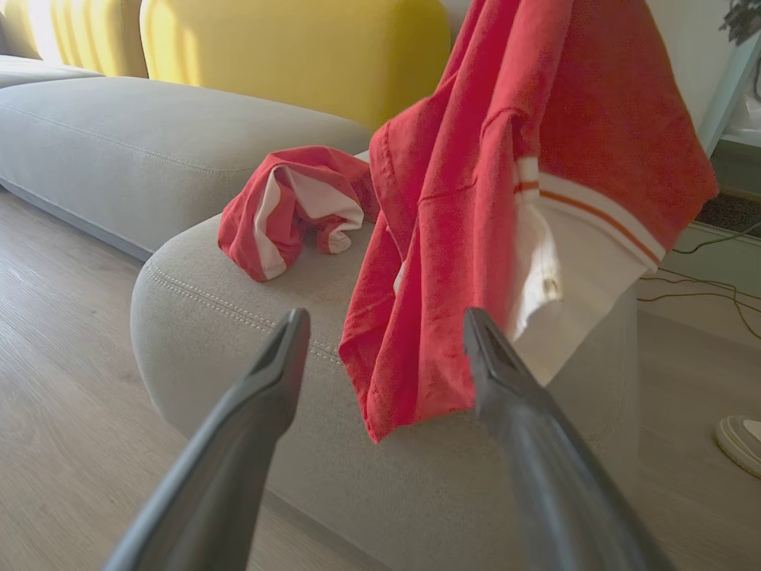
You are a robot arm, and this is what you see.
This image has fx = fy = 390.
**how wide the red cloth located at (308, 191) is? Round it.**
Approx. 0.17 m

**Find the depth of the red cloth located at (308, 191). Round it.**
Approx. 0.38 m

